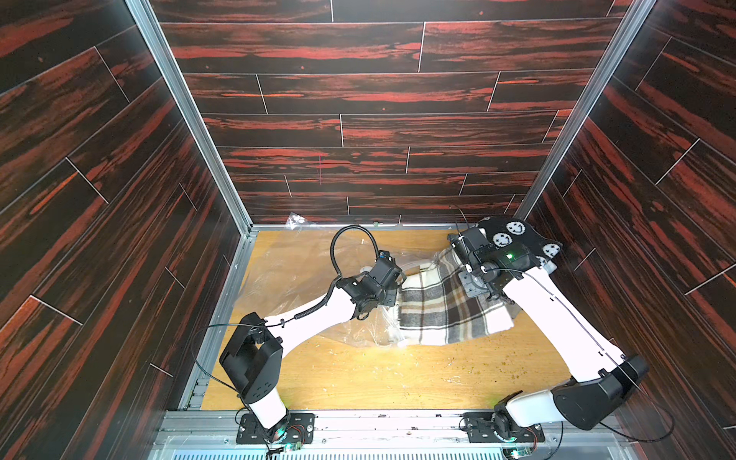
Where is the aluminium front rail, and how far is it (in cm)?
(337, 436), 74.4 cm
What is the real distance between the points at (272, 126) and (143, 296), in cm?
61.0
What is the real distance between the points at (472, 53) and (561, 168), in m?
0.52
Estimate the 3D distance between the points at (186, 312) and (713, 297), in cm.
127.7
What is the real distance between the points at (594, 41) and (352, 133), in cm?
68.7
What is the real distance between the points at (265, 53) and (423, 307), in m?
0.86
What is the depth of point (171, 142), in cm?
80.2
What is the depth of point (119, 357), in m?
0.63
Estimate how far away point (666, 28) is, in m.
0.65
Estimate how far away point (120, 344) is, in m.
0.64
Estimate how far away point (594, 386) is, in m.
0.39
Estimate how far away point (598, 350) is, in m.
0.42
